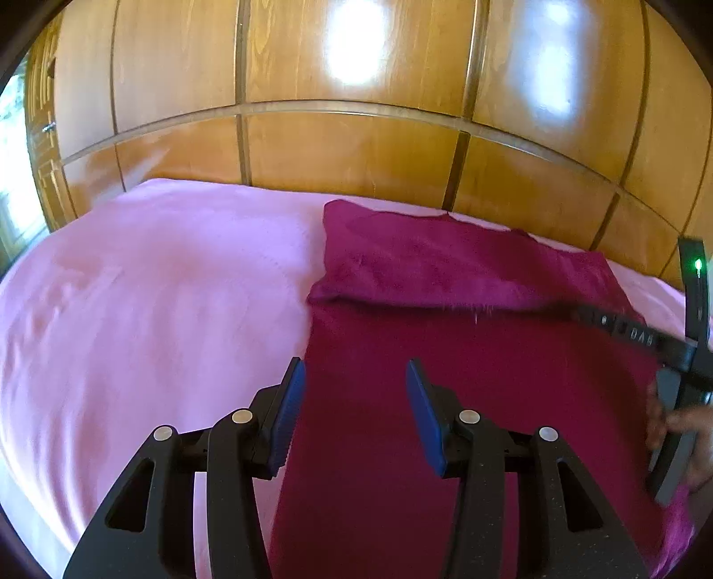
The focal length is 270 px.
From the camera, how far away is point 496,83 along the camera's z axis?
30.2 cm

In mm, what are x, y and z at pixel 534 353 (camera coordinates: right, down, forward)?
(162, 50, 213)

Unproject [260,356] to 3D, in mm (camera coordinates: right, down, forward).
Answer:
(-76, 45, 200)

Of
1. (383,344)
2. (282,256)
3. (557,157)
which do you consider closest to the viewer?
(383,344)

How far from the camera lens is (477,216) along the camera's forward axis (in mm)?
481

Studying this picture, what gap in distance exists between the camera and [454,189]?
1.494 ft

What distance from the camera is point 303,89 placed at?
0.353m

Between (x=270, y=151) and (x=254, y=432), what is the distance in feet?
1.645

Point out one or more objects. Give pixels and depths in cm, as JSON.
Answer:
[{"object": "pink bedsheet", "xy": [147, 303], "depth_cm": 21.9}, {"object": "magenta garment", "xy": [445, 348], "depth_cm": 21.3}]

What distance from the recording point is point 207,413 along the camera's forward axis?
15.7cm

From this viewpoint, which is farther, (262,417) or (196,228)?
(196,228)

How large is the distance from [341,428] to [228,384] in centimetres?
8.8

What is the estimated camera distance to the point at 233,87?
0.344 m

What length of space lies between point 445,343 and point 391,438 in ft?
0.308

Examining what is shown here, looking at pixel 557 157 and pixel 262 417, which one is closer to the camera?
pixel 262 417

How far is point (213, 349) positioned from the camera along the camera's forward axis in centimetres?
19.8

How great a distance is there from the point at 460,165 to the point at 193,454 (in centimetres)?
51.2

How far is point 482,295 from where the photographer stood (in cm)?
24.0
